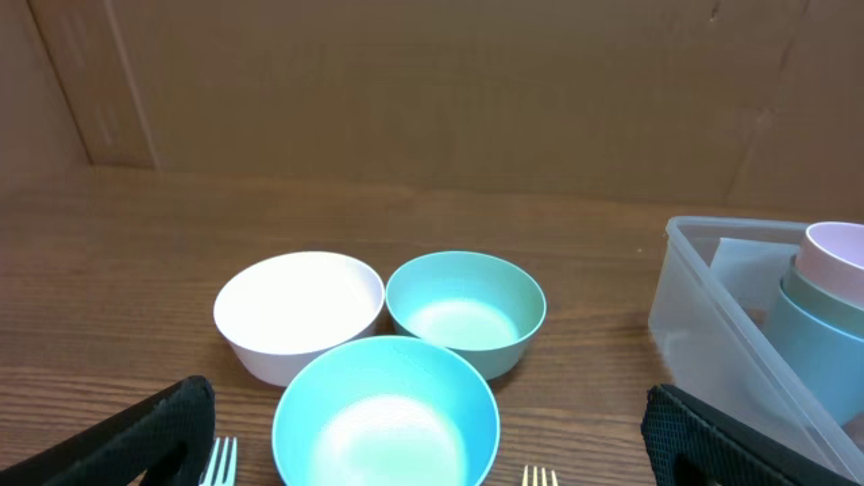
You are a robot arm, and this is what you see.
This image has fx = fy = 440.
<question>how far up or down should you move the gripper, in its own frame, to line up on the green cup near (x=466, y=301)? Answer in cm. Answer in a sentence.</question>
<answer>The TCP, moving up or down in gripper coordinates to center on the green cup near (x=466, y=301), needs to go 14.3 centimetres down.</answer>
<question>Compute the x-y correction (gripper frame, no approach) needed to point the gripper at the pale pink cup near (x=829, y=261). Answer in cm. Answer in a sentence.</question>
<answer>It's 22.4 centimetres right and 4.4 centimetres down in the gripper's frame.</answer>
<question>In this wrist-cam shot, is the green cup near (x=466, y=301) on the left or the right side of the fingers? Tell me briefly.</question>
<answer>Should be right.</answer>
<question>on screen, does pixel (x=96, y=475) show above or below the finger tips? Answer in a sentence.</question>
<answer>Pixel (x=96, y=475) appears below the finger tips in the picture.</answer>
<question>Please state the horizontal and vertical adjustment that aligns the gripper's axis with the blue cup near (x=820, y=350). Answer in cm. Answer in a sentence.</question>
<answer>To center the blue cup near (x=820, y=350) on the tool axis, the gripper moves 23.0 centimetres right and 9.8 centimetres down.</answer>
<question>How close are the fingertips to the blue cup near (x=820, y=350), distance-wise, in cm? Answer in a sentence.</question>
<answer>Distance is 28.4 centimetres.</answer>
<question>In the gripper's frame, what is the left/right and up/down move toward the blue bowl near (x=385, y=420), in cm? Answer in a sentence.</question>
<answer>Correction is 3.0 centimetres left and 15.1 centimetres down.</answer>
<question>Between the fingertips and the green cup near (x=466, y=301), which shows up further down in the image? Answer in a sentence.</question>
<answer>In the image, the fingertips appear further down.</answer>
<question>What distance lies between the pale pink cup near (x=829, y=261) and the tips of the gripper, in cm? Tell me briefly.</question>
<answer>My estimate: 27.1 centimetres.</answer>
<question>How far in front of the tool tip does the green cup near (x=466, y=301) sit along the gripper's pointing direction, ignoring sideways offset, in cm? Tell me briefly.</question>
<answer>Still 25.4 centimetres.</answer>
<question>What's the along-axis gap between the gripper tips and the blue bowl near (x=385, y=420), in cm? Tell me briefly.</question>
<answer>13.0 centimetres more.</answer>
